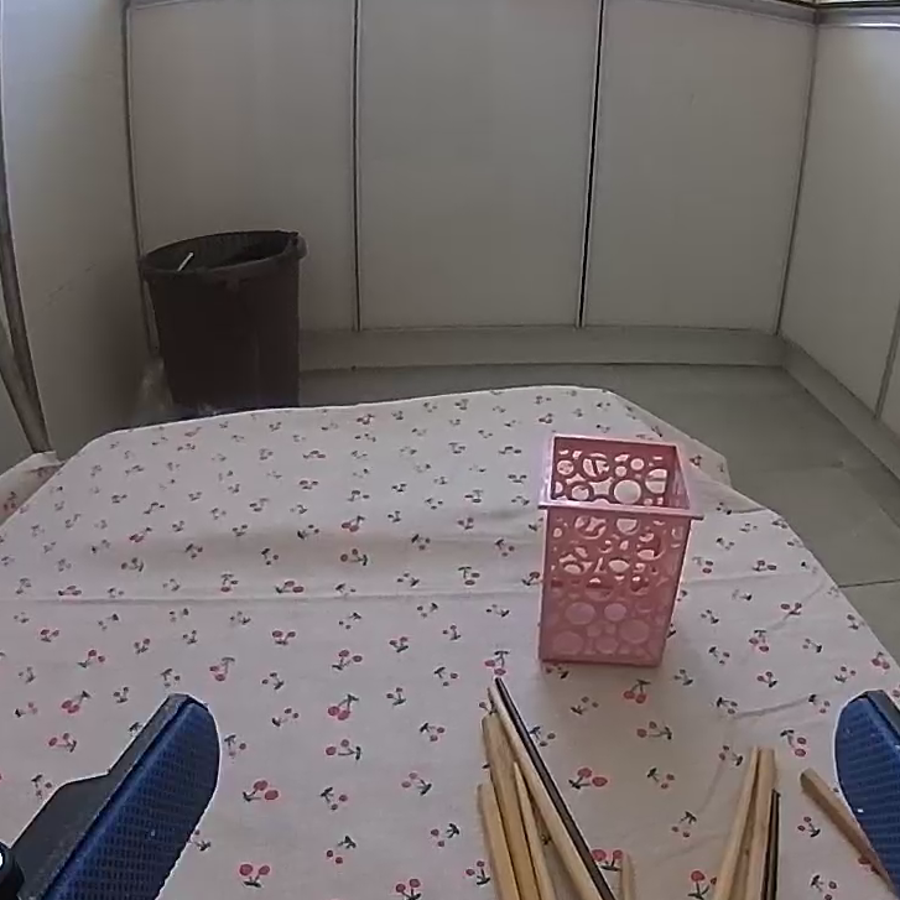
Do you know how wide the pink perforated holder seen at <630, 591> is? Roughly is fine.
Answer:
About 7 centimetres
